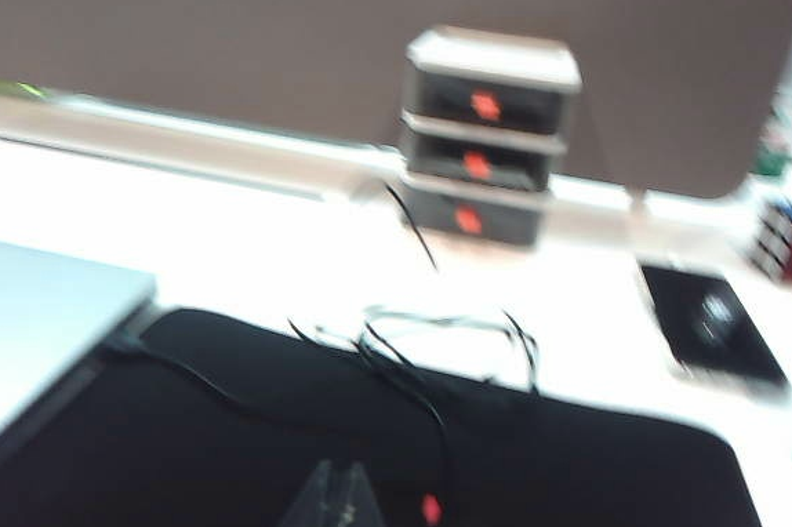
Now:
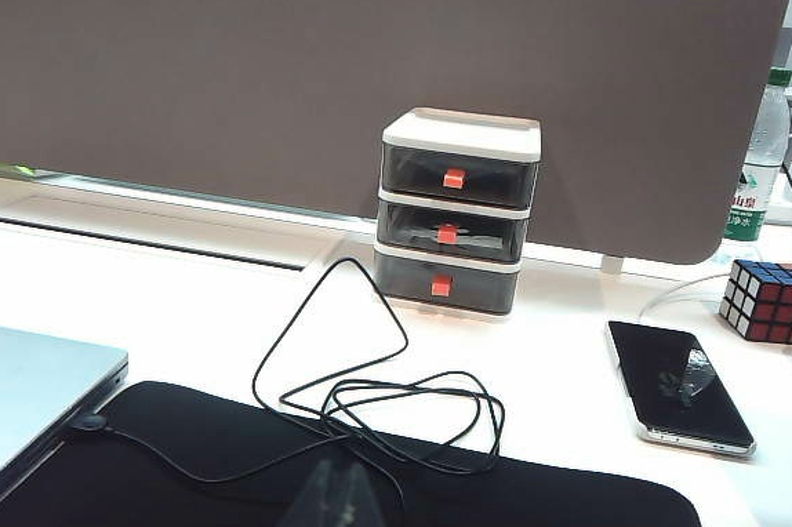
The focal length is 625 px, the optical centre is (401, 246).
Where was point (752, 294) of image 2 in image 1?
[787, 239]
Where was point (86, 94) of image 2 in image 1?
[98, 7]
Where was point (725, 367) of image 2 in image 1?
[757, 310]
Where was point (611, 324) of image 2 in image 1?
[644, 267]
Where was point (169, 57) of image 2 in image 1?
out of view
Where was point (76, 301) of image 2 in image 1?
[100, 224]
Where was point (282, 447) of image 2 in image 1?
[321, 375]
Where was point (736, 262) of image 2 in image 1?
[770, 205]
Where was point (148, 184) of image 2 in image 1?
[164, 105]
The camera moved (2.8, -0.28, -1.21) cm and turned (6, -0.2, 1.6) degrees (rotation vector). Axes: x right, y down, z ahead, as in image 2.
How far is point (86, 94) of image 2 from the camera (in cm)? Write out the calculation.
Match in image 1: (98, 7)
Lens distortion: small
Without the rotation = (98, 7) rotated by (-6, 0.2, -1.6) degrees = (105, 88)
Disparity in x = 105 − 86 = 19 px
Pixels from centre = 105 − 401 = -296 px
Depth = (focal length × move right − pixels from centre × move ahead) / disparity = (625 × 2.8 − (-296) × (-1.21)) / 19 = (1750 − 358.16) / 19 = 1391.84 / 19 = 73.3 cm
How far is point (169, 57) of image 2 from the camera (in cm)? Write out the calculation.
Match in image 1: out of view, so can't triangulate
Depth ≈ 70.2 cm
